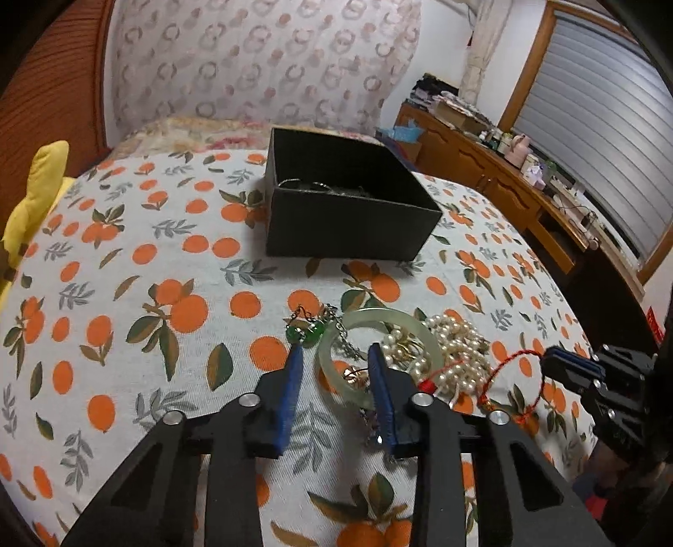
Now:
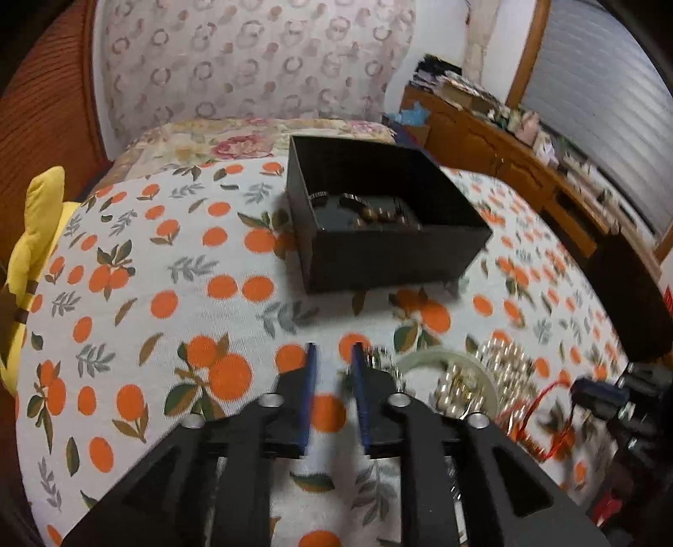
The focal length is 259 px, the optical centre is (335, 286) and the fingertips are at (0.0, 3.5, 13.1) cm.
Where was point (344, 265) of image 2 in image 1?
[299, 227]
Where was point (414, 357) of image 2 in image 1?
[357, 316]
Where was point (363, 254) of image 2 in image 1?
[316, 218]
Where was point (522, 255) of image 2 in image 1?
[486, 252]
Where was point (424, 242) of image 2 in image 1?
[372, 213]
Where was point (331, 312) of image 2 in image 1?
[287, 271]
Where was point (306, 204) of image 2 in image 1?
[272, 175]
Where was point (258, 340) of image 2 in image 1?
[219, 286]
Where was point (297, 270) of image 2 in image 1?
[262, 237]
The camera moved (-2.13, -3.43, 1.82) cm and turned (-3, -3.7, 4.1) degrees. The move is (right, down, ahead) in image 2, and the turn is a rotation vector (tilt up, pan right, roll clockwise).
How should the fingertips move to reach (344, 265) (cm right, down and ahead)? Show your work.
Match in image 1: (299, 227)
Lens distortion: small
Without the rotation = (299, 227) rotated by (3, 3.7, -4.1) degrees = (311, 215)
Shift in y = 215 - 265 = -50 px
Pixels from centre = 215 - 286 = -71 px
Depth = (focal length · move down - pixels from centre · move ahead) / shift = (259 · (-3.43) - (-71) · 1.82) / (-50) = (-888.37 - (-129.22)) / (-50) = -759.15 / (-50) = 15.2 cm
Right of the camera = (x - centre x) · depth / focal length = (344 - 335) · 15.2 / 259 = 0.5 cm
Down from the camera = (y - centre y) · depth / focal length = (265 - 286) · 15.2 / 259 = -1.2 cm
Offset = (right, down, depth) - fingertips = (0.5, -1.2, 15.2) - (0.0, 3.5, 13.1) = (0.5, -4.7, 2.1) cm
Between the fingers? no
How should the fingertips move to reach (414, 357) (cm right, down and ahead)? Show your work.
Match in image 1: (357, 316)
Lens distortion: too large to triangulate
Depth by eye ≈ 14.8 cm
Right of the camera ≈ 4.7 cm
Down from the camera ≈ 4.3 cm
Offset = (right, down, depth) - fingertips = (4.7, 4.3, 14.8) - (0.0, 3.5, 13.1) = (4.7, 0.8, 1.7) cm
Between the fingers? maybe
